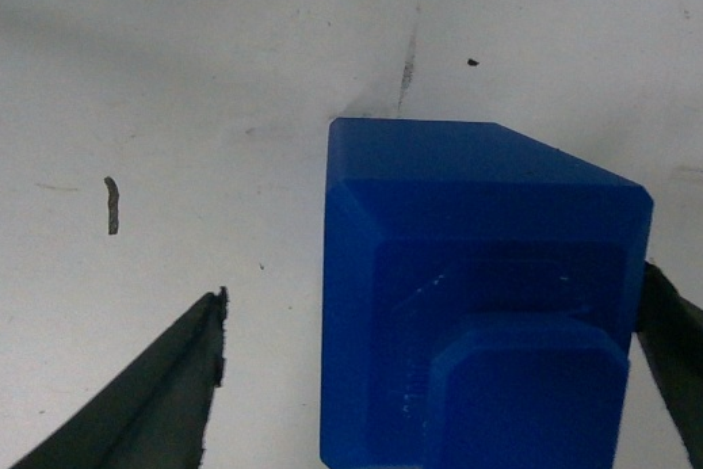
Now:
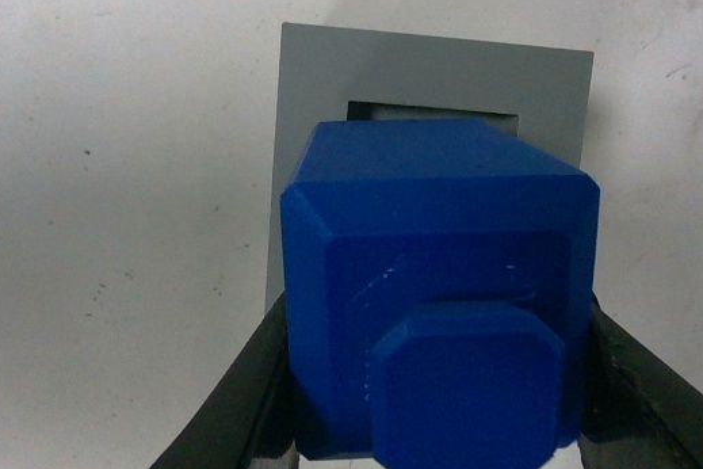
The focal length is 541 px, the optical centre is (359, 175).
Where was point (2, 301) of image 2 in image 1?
out of view
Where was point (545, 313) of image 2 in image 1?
on the gripper
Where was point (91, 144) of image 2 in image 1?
out of view
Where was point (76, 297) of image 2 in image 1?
out of view
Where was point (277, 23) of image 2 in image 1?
out of view
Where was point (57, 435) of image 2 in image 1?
out of view
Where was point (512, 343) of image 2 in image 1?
on the gripper
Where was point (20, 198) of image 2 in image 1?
out of view
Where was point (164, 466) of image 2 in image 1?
on the gripper
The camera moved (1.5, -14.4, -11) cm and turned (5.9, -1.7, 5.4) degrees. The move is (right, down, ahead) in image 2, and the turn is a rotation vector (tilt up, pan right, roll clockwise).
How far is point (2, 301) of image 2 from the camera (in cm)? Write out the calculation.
Match in image 1: out of view, so can't triangulate
Depth ≈ 23.3 cm
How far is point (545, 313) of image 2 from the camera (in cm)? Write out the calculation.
Match in image 1: it moves with the camera, so can't triangulate
Depth ≈ 7.5 cm
